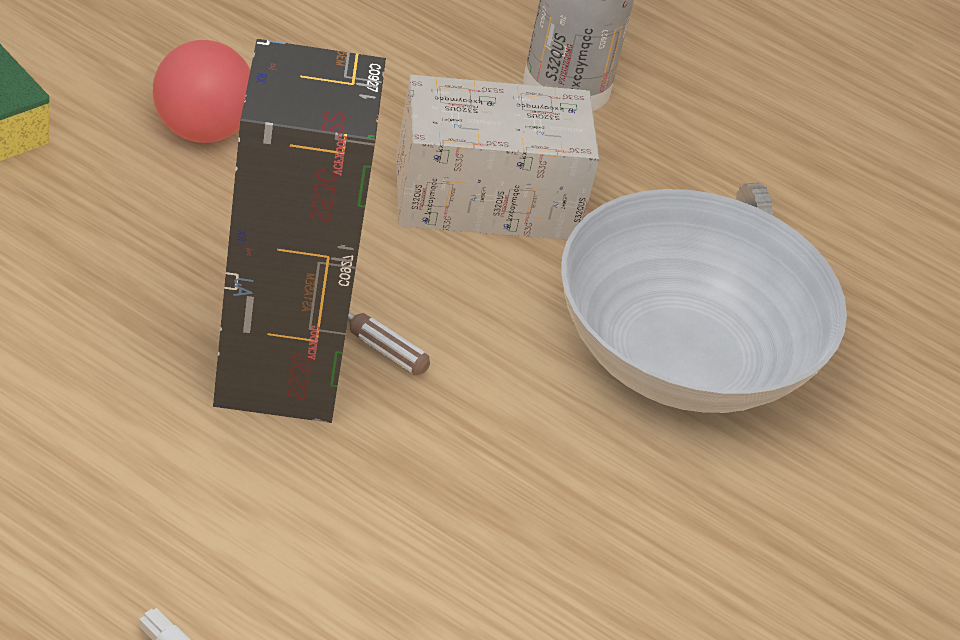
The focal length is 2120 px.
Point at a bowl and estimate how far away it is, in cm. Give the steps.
Position in the image: (701, 299)
Edges: (562, 264), (840, 340)
Apparent span = sqrt((840 - 562)^2 + (340 - 264)^2) = 288 px
Physical span ≈ 17.4 cm
Distance = focal length * physical span / apparent span = 2120 * 17.4 / 288 = 128.1 cm
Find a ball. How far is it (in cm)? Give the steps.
Position in the image: (201, 90)
Edges: (189, 140), (208, 40)
Apparent span = sqrt((208 - 189)^2 + (140 - 40)^2) = 102 px
Physical span ≈ 6.6 cm
Distance = focal length * physical span / apparent span = 2120 * 6.6 / 102 = 137.2 cm
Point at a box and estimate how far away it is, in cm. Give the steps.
Position in the image: (495, 157)
Edges: (398, 149), (596, 167)
Apparent span = sqrt((596 - 398)^2 + (167 - 149)^2) = 199 px
Physical span ≈ 13.0 cm
Distance = focal length * physical span / apparent span = 2120 * 13.0 / 199 = 138.5 cm
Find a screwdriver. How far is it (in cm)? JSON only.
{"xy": [389, 343], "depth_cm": 127.7}
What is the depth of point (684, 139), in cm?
148.1
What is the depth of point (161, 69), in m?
1.367
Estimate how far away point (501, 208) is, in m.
1.365
